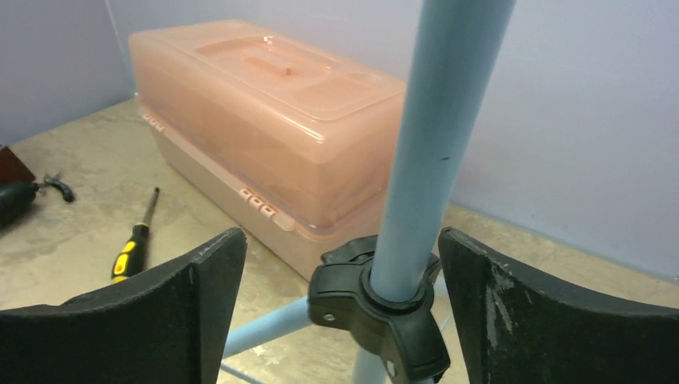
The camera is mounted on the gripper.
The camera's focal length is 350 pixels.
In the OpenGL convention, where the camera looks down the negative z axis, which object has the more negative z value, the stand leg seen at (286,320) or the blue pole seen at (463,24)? The stand leg.
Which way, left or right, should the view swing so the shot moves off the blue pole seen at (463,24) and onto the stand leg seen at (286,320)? Left.
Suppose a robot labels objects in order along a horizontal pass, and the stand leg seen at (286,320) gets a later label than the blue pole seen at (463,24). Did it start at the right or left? Right.
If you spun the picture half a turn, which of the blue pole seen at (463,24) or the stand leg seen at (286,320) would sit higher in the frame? The stand leg.
